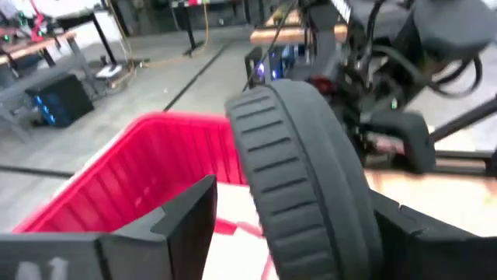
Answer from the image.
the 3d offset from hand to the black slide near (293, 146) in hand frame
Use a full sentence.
In the end effector's own frame, reaching the black slide near (293, 146) takes a move of 0 cm right, 3 cm up and 3 cm back.
